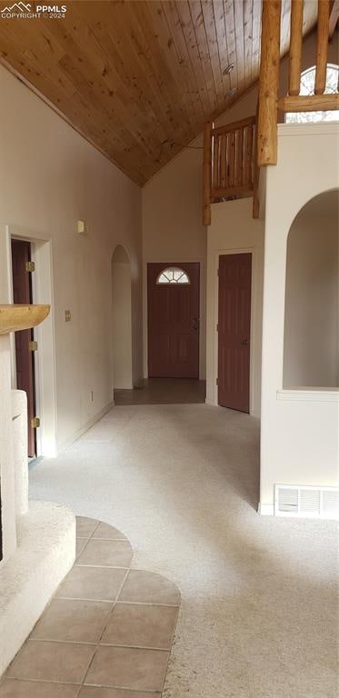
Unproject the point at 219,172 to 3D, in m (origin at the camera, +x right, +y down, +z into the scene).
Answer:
(0.63, -2.23, 6.67)

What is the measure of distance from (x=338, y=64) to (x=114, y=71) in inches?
157

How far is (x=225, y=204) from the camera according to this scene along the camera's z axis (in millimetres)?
6801

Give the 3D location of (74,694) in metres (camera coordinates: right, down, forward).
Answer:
(-0.37, 1.36, 2.08)

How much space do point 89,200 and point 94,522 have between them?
3.70 m

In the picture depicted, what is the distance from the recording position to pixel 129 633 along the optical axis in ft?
8.04

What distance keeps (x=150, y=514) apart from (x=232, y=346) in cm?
358

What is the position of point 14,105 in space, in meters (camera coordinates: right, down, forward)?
(-1.17, -1.84, 3.99)

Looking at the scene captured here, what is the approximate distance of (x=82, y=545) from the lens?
3279 mm

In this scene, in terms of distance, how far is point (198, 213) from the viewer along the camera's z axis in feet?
28.8

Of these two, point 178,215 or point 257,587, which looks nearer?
point 257,587

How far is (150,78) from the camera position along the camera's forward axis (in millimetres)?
5355

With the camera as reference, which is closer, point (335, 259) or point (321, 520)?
point (321, 520)

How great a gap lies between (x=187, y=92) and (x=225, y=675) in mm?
6126

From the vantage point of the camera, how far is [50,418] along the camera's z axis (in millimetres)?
4910

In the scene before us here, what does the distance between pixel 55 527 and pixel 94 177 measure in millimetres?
4331

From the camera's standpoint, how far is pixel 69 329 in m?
5.33

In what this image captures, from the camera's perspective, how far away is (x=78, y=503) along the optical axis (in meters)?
3.94

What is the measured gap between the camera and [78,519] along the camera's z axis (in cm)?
367

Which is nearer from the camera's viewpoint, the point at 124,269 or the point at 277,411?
the point at 277,411

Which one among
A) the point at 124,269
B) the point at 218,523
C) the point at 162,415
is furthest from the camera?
the point at 124,269

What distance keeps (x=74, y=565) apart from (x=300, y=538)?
4.72 feet

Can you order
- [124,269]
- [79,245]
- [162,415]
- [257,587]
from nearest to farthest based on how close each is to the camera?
[257,587]
[79,245]
[162,415]
[124,269]
